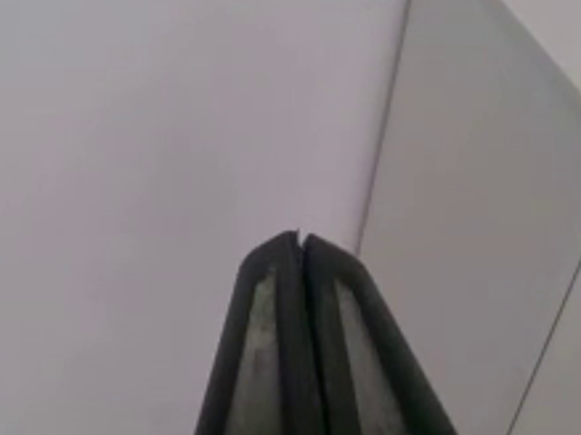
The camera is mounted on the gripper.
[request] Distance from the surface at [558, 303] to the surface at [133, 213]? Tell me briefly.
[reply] Around 40.8 cm, point to point.
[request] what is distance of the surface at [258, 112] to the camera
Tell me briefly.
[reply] 70.6 cm from the camera.
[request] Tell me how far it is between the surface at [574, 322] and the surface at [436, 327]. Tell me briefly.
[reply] The distance is about 17.2 cm.
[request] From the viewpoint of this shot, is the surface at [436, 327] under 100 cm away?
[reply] yes
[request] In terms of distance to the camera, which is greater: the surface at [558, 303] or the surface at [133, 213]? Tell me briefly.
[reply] I think the surface at [133, 213].
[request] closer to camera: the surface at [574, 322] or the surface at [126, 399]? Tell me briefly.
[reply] Looks like the surface at [574, 322].
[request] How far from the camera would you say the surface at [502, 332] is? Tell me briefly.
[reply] 50.4 cm, roughly.
